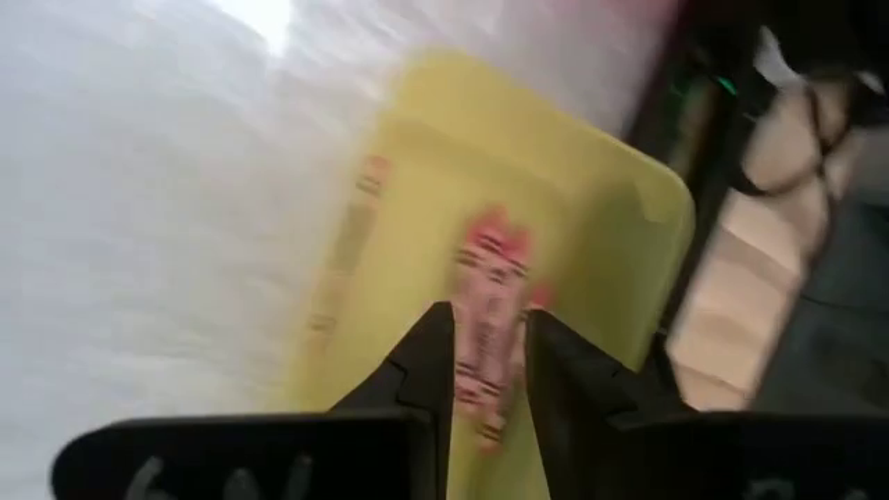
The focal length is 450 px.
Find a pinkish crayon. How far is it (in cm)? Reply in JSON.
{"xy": [489, 300], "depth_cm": 21.6}
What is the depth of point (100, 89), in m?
0.159
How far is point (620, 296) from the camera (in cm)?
19.1
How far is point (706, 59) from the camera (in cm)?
22.0
